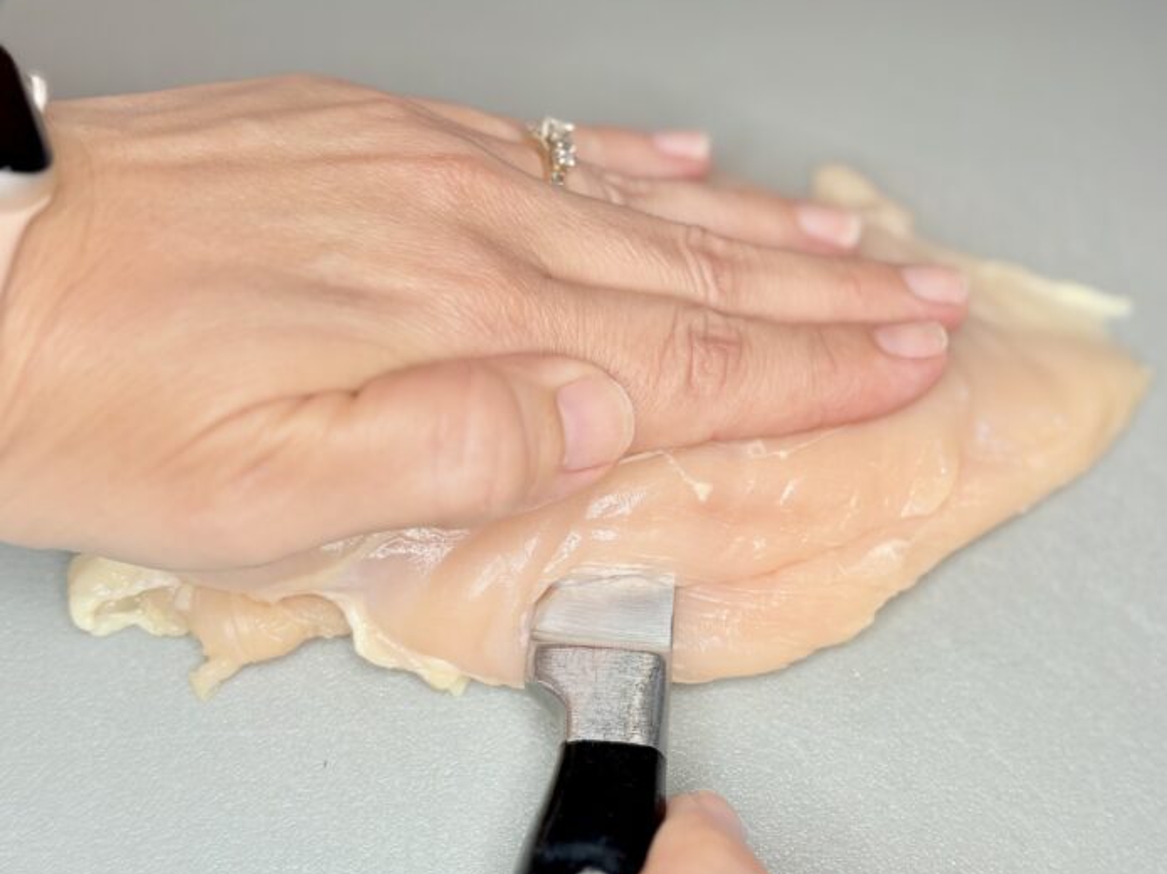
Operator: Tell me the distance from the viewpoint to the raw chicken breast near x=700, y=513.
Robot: Approximately 46.6 centimetres.
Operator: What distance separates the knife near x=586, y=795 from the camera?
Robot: Approximately 40.9 centimetres.
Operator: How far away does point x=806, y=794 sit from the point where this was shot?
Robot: Approximately 44.9 centimetres.
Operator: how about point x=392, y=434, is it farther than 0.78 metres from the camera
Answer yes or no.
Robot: No.
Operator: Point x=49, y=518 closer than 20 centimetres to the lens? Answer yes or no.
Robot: No.
